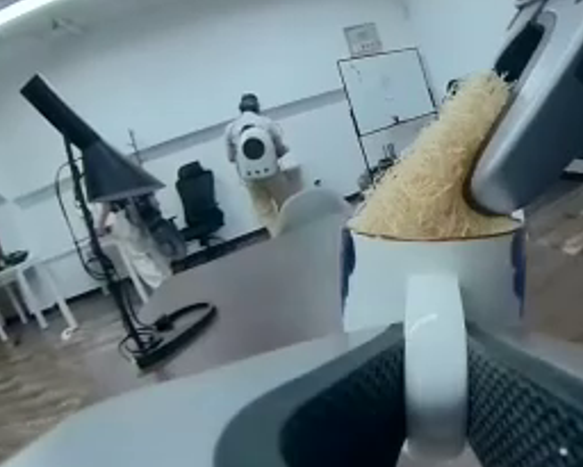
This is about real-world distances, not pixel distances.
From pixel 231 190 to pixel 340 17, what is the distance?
2598 millimetres

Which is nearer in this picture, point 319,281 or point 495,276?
point 495,276

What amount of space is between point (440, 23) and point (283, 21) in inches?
77.50

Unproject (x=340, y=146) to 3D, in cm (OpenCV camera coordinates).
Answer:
(58.5, -108.7, 429.8)

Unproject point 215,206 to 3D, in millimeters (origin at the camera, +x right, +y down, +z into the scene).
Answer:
(-907, -308, 4318)

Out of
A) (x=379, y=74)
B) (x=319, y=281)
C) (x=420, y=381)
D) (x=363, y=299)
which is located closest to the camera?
(x=420, y=381)

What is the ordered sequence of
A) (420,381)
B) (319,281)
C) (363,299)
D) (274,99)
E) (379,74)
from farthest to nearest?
1. (274,99)
2. (379,74)
3. (319,281)
4. (363,299)
5. (420,381)

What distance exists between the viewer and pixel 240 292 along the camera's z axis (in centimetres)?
83.3

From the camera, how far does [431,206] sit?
4.58 inches

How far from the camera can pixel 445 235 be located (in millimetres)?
118

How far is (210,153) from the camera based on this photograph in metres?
4.31

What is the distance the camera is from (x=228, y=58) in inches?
157.71

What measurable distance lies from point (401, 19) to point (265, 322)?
4679 mm

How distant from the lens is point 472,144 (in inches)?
4.32

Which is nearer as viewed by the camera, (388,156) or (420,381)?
(420,381)

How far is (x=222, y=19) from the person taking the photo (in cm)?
388.4

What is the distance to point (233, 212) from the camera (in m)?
4.46

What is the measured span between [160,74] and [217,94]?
73.7cm

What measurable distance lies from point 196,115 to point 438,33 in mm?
3068

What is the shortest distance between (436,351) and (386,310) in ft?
0.10

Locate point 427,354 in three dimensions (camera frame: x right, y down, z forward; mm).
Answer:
(37, 37, 95)

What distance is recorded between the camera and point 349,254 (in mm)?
130

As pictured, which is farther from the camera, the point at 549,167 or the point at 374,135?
the point at 374,135
